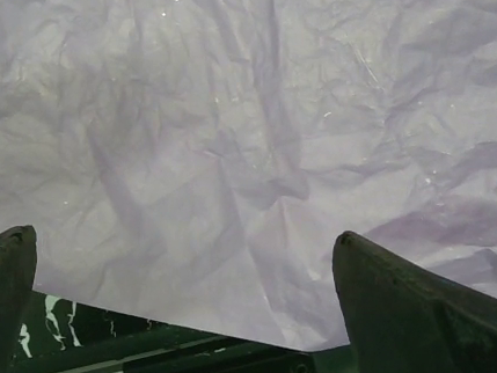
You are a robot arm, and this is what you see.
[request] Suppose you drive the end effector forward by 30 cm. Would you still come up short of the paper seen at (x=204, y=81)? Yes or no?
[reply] no
